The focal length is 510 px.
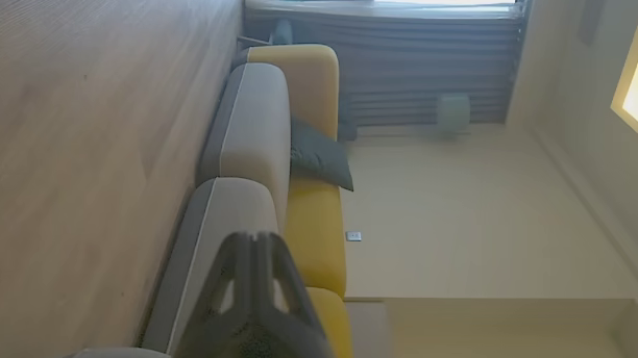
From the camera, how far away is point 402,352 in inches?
108.29

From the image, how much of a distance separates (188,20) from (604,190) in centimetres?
297.7

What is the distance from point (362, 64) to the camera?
3915 millimetres

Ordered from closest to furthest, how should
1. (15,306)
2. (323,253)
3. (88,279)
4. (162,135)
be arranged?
(15,306), (88,279), (162,135), (323,253)

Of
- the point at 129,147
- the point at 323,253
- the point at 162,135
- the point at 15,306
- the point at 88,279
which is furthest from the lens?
the point at 323,253

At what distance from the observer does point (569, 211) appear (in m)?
3.391

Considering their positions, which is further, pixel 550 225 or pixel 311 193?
pixel 550 225

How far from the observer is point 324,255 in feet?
7.943

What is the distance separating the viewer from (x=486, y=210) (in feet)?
11.038

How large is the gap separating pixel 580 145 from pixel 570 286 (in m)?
1.456

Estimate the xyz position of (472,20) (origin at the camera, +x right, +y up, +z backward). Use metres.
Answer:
(1.089, 1.145, -3.806)

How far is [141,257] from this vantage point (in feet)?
4.620

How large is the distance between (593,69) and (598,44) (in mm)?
175

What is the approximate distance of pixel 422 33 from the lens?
3.819m

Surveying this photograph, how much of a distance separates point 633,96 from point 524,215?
1080mm

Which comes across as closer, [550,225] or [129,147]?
[129,147]

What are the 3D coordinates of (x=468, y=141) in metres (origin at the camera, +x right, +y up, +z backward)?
(1.139, 0.293, -4.096)

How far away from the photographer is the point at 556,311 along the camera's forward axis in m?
2.800

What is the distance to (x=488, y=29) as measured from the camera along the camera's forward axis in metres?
3.854

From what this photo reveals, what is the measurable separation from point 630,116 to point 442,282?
171.8cm

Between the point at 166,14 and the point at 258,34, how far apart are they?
1992mm

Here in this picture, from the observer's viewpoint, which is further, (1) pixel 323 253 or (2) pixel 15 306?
(1) pixel 323 253

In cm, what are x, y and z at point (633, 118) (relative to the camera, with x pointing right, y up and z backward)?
(195.2, 38.1, -337.3)
